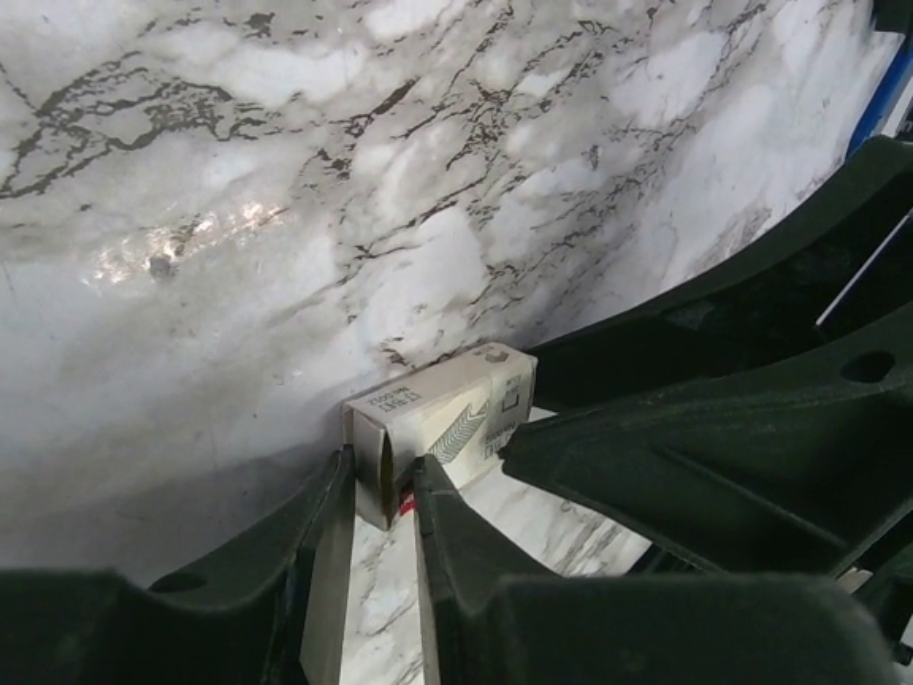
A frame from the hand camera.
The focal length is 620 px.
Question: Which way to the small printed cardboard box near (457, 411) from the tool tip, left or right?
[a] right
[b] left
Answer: [a]

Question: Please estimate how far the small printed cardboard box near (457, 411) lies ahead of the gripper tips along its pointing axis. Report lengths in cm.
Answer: 1.3 centimetres

